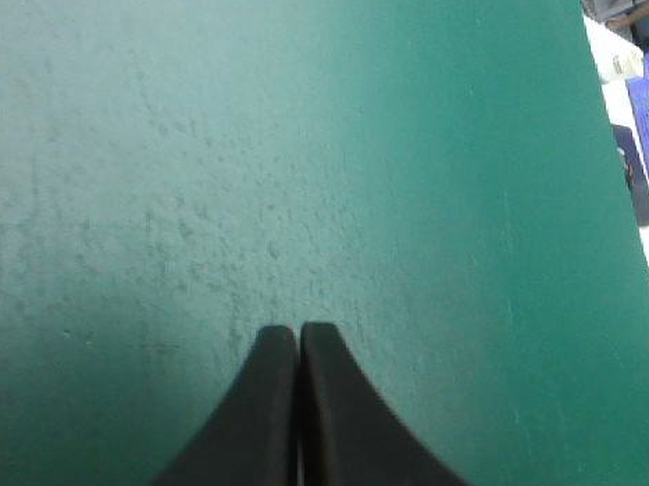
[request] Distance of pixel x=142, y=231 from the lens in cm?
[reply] 31.3
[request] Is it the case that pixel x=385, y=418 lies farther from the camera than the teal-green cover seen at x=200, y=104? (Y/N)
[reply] N
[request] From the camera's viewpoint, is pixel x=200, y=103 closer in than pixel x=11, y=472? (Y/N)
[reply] N
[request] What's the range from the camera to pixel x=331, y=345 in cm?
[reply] 10.9
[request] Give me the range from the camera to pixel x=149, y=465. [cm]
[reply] 29.4
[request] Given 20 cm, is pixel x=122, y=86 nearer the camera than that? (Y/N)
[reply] N
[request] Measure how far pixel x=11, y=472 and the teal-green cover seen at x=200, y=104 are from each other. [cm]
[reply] 19.1
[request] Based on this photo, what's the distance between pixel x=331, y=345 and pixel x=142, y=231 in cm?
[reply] 22.2
